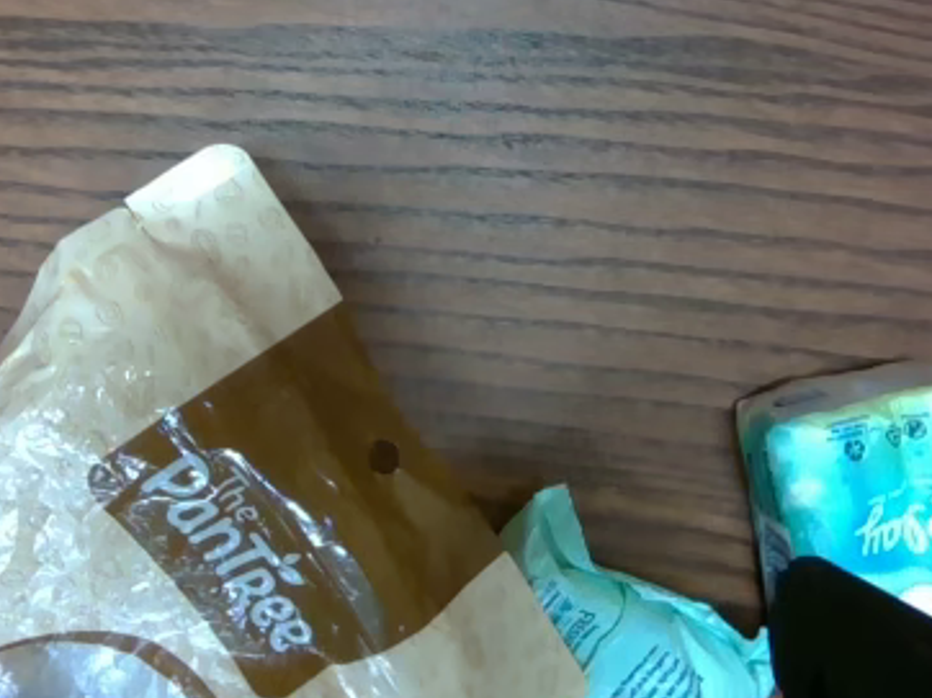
(1) Measure how far the teal packet near (x=874, y=446) is from the gripper's fingertips.
Solution: Approximately 14.6 centimeters
